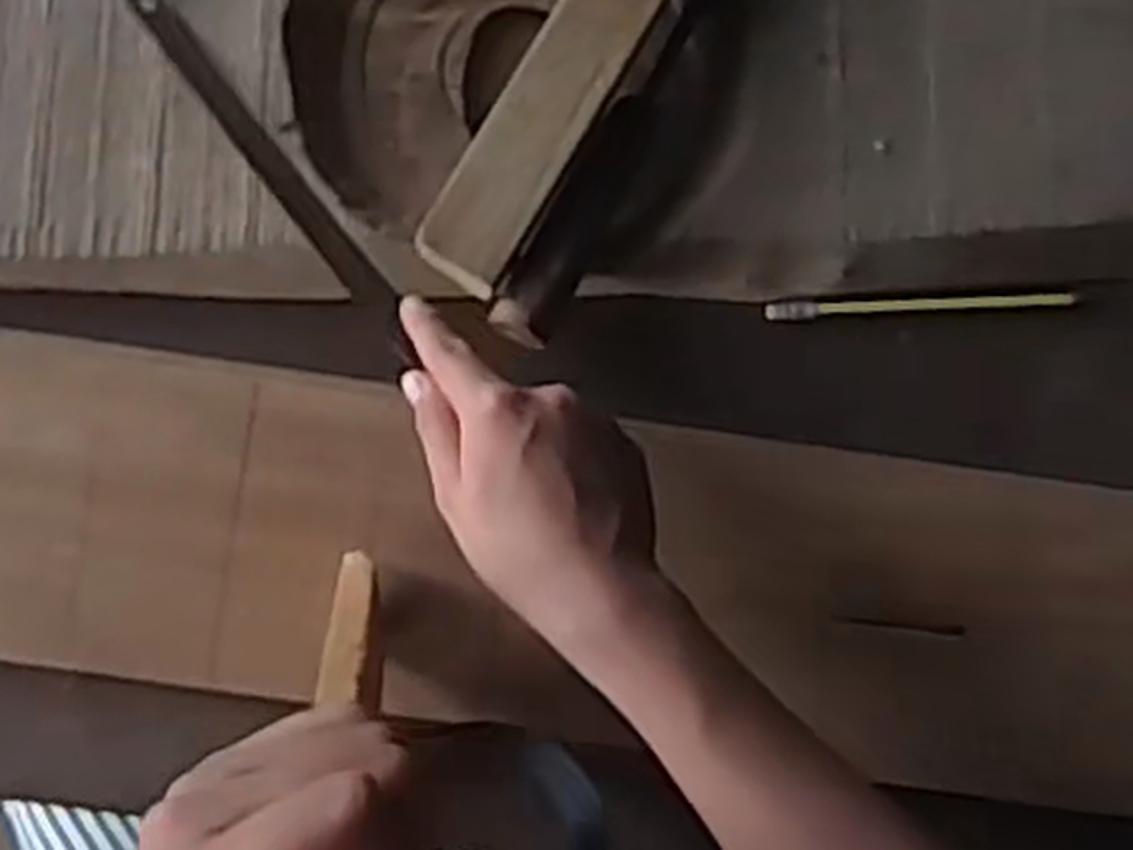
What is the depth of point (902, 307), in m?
0.603
